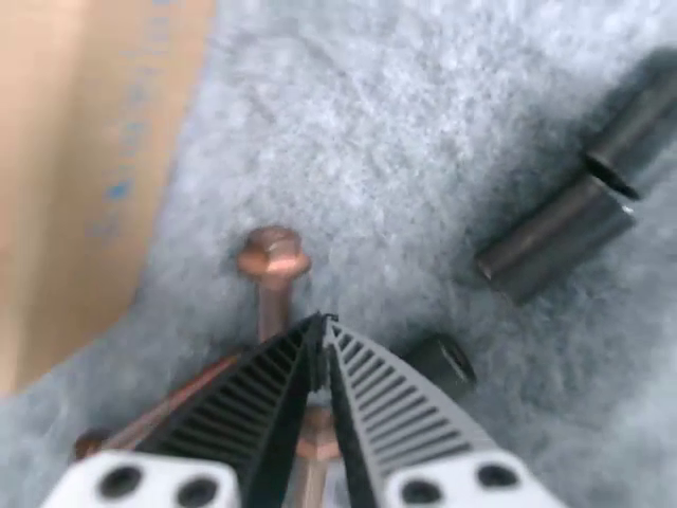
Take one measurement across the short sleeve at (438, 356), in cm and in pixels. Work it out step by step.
Actual span ≈ 1.8 cm
Opposite edges: (419, 341), (473, 383)
Apparent span = √((473 − 419)² + (383 − 341)²) = 68 px
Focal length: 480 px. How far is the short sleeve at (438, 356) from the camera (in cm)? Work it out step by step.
Depth = focal length × actual span ÷ apparent span = 480 × 1.8 ÷ 68 = 12.7 cm
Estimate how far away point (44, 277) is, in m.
0.099
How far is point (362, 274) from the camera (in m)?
0.135
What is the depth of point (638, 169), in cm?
10.6
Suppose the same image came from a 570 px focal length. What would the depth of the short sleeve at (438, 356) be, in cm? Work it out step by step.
Depth = focal length × actual span ÷ apparent span = 570 × 1.8 ÷ 68 = 15.1 cm
